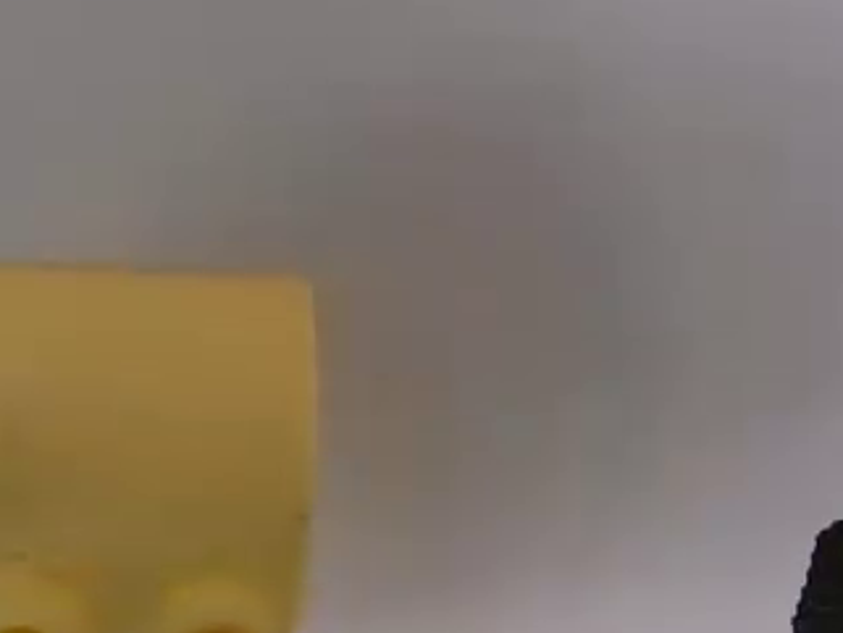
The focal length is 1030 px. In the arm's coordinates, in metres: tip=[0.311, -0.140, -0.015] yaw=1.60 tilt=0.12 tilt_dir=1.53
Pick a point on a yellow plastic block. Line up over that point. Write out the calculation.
Yellow plastic block: pixel (124, 416)
Going straight down, the gripper lands at: (314, 586)
Offset right in the image: about -0.015 m
Offset up in the image: about 0.022 m
Image right, in the arm's axes = (cos(yaw), sin(yaw)) = (cos(1.60), sin(1.60)) = (-0.029, 1.000)
Image up, in the arm's axes = (-sin(yaw), cos(yaw)) = (-1.000, -0.029)
Move = offset right * image right + offset up * image up = -0.015 * (-0.029, 1.000) + 0.022 * (-1.000, -0.029) = (-0.022, -0.016) m
Goal = tip + move = (0.311, -0.140) + (-0.022, -0.016) = (0.289, -0.156) m
Length of the move = sqrt((-0.022)^2 + (-0.016)^2) = 0.027 m
Lined up before the move (within 0.02 m)? 0.027 >= 0.02, so no
